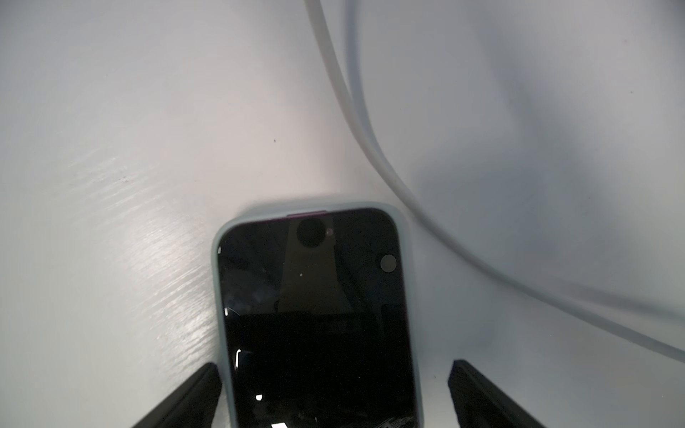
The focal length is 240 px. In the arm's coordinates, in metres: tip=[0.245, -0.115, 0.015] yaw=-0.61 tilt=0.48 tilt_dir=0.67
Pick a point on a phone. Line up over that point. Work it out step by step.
Phone: at (317, 364)
Going straight down, the gripper lands at: (335, 364)
Offset right in the image ≈ -0.007 m
Offset up in the image ≈ 0.003 m
Image right, in the arm's axes = (cos(yaw), sin(yaw)) = (cos(-0.61), sin(-0.61)) = (0.820, -0.573)
Image up, in the arm's axes = (-sin(yaw), cos(yaw)) = (0.573, 0.820)
Move = offset right × image right + offset up × image up = -0.007 × (0.820, -0.573) + 0.003 × (0.573, 0.820) = (-0.004, 0.006) m
Target = tip + move = (0.245, -0.115) + (-0.004, 0.006) = (0.241, -0.109) m
Distance to move = √((-0.004)² + 0.006²) = 0.007 m
Already lined up (within 0.02 m)? 0.007 < 0.02, so yes
